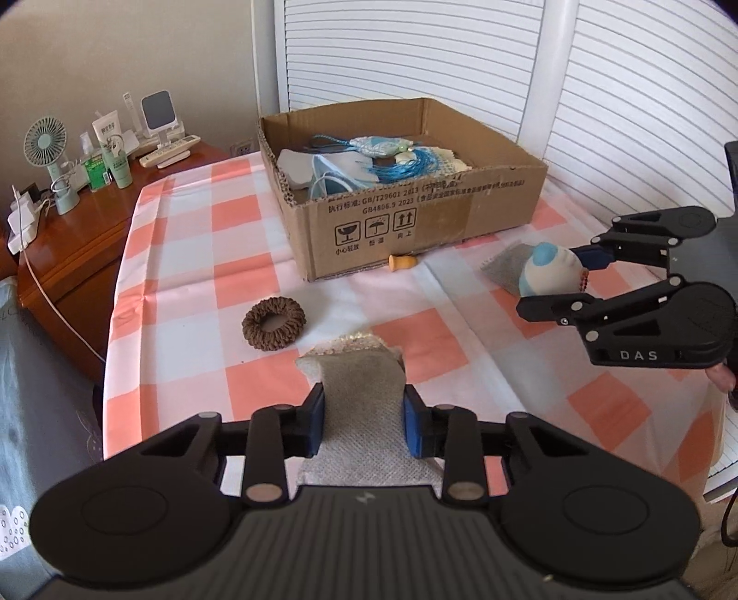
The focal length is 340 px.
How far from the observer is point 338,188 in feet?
0.950

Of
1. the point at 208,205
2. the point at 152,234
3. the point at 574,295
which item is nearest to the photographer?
the point at 574,295

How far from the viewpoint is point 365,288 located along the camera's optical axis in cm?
28.2

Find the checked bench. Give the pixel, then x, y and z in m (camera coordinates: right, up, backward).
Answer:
(185, 295), at (-0.154, 0.013, -0.269)

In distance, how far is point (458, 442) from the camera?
3.16 inches

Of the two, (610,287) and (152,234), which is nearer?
(610,287)

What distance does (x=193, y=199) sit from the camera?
1.218ft

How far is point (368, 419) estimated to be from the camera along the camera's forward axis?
134 millimetres

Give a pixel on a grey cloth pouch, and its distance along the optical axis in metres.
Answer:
(358,392), 0.144 metres

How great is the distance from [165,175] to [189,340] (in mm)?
473

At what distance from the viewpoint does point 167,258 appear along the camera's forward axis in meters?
0.299

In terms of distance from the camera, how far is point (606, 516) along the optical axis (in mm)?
43

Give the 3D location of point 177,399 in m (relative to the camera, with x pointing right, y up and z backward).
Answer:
(-0.130, -0.062, -0.210)

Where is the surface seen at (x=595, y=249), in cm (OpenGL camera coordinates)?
(15.6, 4.2, -19.2)

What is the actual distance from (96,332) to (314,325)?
52.4 centimetres

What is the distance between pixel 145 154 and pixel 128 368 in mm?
649

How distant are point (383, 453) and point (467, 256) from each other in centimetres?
23.4

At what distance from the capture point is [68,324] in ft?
1.434

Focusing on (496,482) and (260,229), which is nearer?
(496,482)
